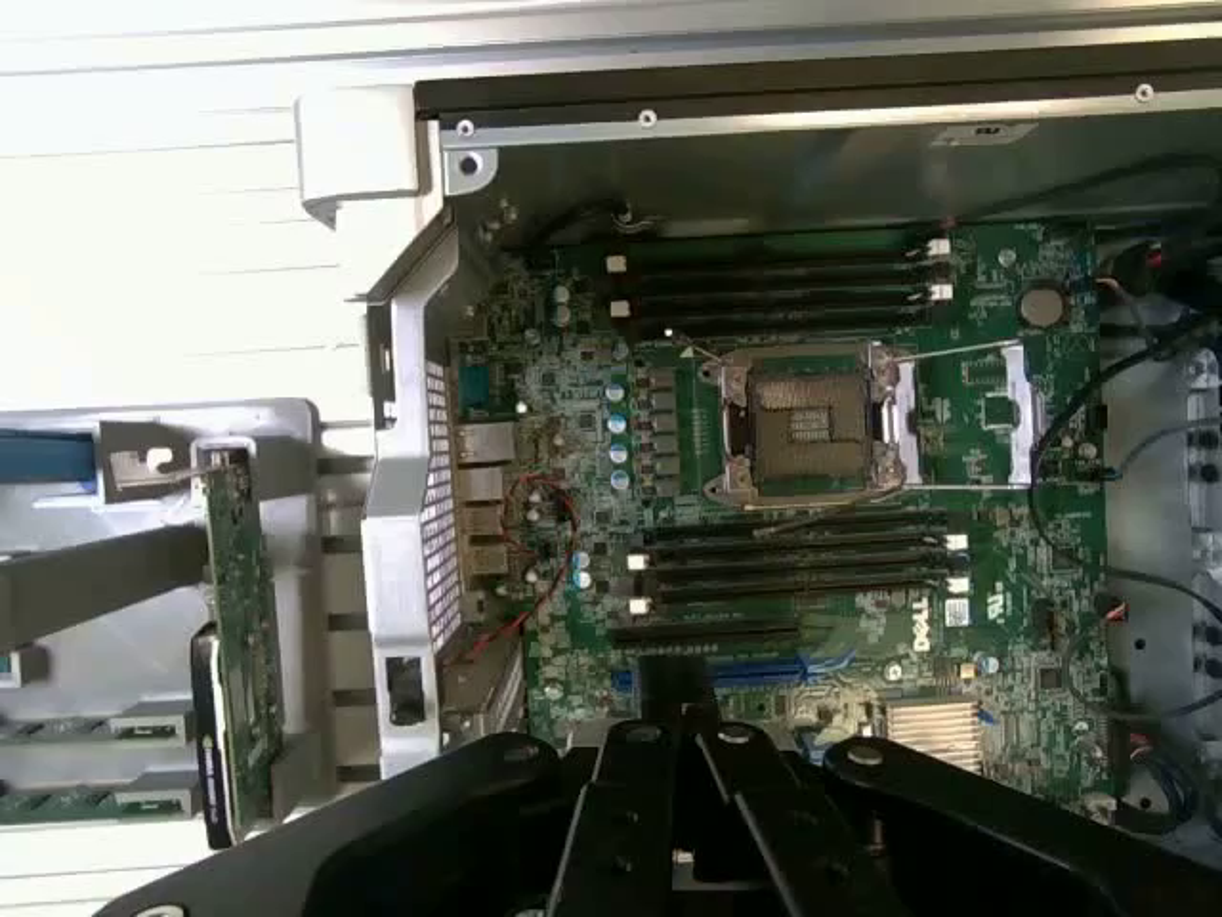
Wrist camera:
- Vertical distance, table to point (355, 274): 162 mm
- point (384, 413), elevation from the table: 151 mm
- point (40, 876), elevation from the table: 0 mm
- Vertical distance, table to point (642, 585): 20 mm
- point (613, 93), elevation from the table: 165 mm
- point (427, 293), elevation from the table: 151 mm
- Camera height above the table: 374 mm
